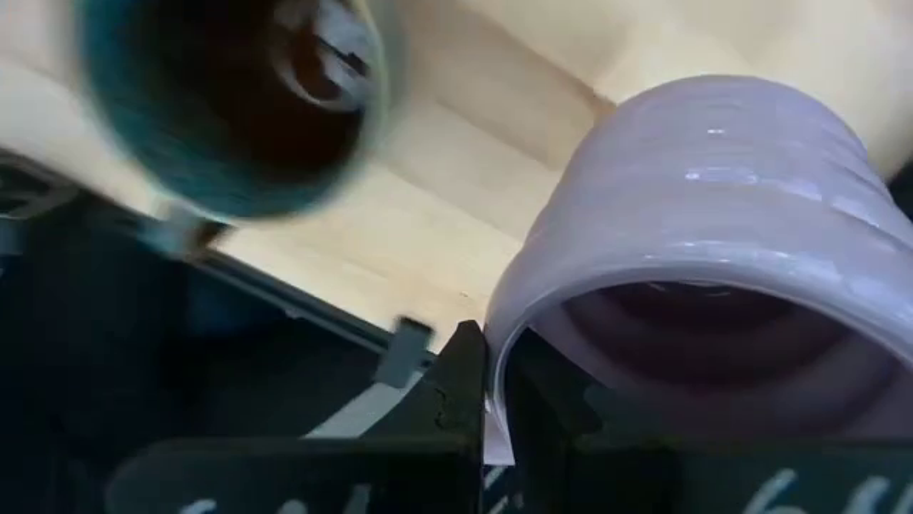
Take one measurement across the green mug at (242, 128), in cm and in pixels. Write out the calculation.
Physical span ≈ 9.3 cm
Endpoints: (113, 128), (381, 128)
Apparent span = 381 − 113 = 268 px
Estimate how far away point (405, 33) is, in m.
0.24
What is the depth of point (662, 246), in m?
0.07
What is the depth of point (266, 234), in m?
0.30
